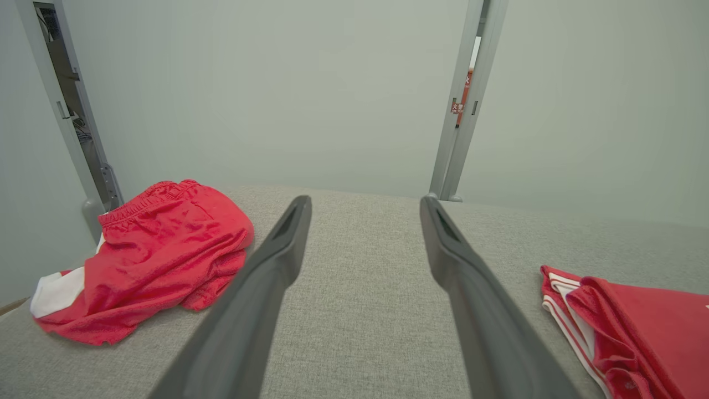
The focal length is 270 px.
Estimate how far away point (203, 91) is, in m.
0.68
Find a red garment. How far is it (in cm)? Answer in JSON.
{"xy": [166, 264], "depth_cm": 23.0}
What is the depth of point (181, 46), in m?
0.64
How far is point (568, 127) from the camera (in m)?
0.66
